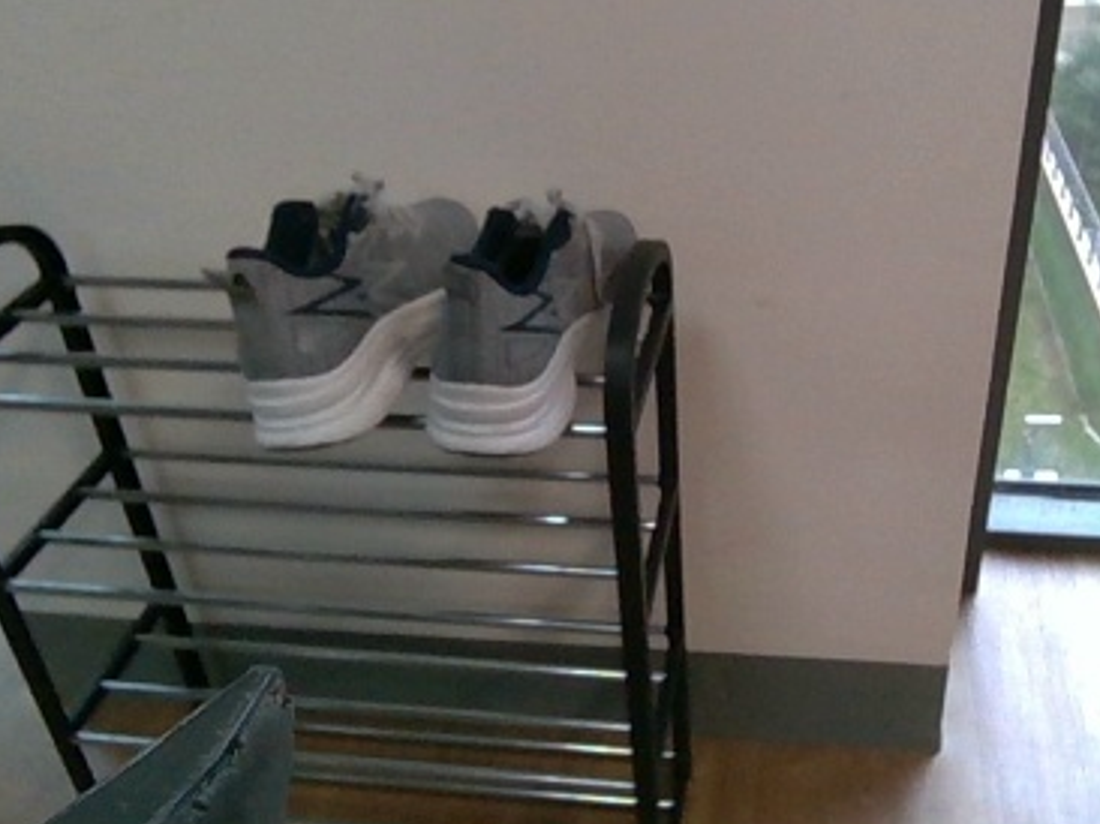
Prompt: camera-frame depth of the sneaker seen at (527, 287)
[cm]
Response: 69.6 centimetres

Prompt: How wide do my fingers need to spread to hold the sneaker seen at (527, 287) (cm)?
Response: 8.3 centimetres

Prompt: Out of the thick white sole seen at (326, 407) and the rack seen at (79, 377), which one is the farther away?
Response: the rack

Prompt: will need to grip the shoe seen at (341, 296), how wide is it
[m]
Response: 0.122 metres

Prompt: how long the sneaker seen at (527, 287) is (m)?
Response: 0.160 metres

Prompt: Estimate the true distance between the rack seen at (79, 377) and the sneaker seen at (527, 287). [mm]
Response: 384 millimetres

